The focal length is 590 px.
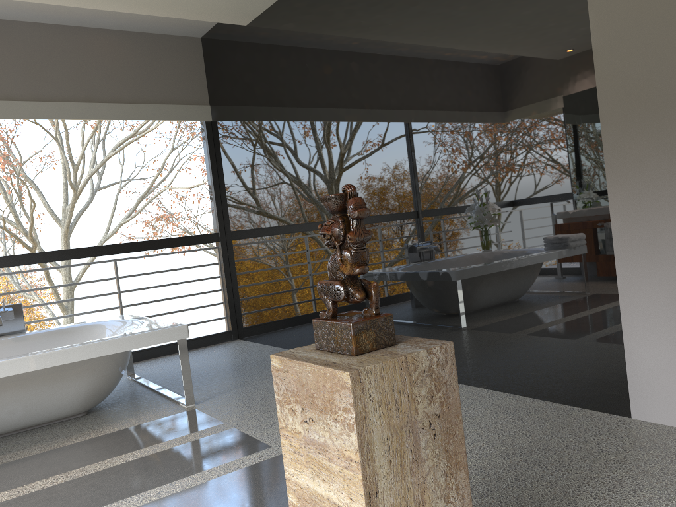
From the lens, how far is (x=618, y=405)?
260cm

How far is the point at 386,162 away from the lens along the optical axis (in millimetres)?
3695

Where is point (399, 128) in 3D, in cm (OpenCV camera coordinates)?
(37, -73, 356)

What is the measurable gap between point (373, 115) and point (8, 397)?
271 cm

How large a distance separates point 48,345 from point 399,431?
12.1 feet

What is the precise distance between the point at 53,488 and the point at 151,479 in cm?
44

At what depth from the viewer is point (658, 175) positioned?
234 cm

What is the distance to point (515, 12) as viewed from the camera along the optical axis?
2799mm

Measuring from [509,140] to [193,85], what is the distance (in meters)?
3.71

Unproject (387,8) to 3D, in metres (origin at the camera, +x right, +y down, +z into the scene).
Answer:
(0.30, -1.44, 3.52)

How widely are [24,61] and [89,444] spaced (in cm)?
337

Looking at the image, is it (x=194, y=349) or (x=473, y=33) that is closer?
(x=473, y=33)

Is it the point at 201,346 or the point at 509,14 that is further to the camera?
the point at 201,346

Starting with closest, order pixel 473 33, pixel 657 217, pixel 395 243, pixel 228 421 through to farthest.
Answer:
pixel 657 217 → pixel 473 33 → pixel 228 421 → pixel 395 243

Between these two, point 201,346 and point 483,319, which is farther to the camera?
point 201,346

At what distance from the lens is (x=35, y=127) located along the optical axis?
266 inches

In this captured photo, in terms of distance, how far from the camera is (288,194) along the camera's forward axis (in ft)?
15.5

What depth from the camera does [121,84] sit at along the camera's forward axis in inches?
208

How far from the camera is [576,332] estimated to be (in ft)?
8.96

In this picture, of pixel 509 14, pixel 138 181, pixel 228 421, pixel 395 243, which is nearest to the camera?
pixel 509 14

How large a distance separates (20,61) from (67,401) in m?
2.97

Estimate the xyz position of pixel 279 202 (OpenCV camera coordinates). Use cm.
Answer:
(-48, -38, 486)

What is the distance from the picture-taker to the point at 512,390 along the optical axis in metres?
3.08
